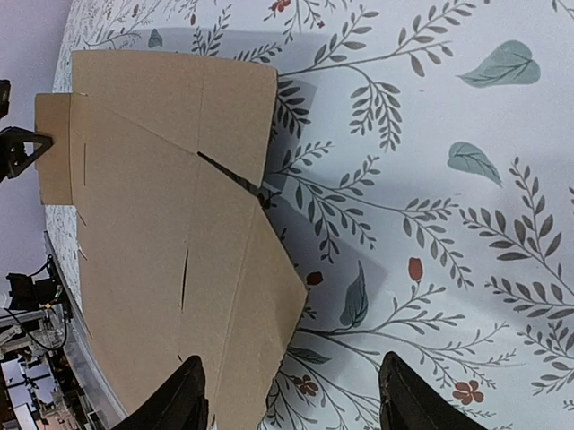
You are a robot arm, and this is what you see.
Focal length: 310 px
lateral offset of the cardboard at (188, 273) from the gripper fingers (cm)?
It comes to 6.9cm left.

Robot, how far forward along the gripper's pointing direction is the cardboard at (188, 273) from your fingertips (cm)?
10.3cm along the approach axis.

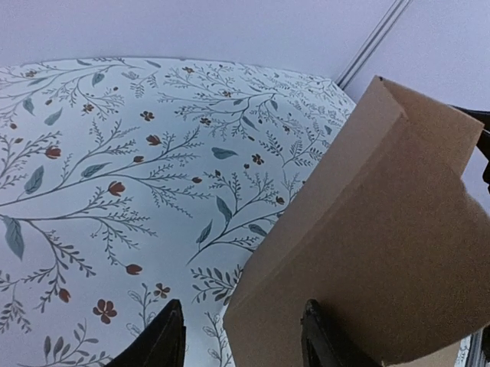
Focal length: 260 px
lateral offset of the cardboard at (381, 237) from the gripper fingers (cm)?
It comes to 4.2cm right.

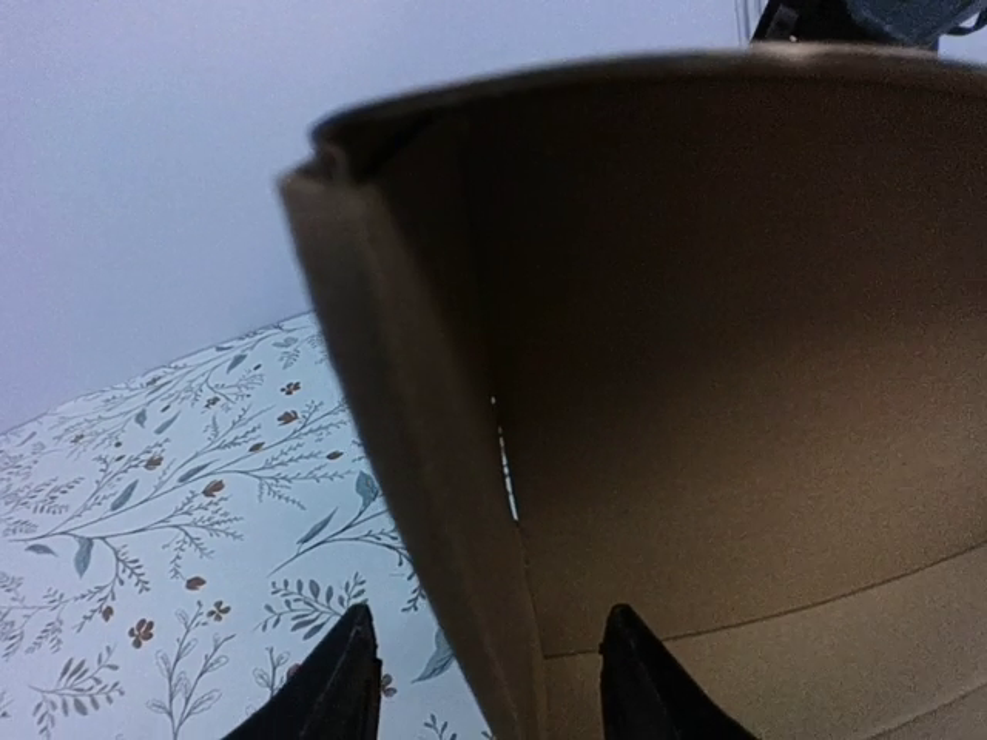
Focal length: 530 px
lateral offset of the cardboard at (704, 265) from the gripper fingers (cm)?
It comes to 4.2cm right.

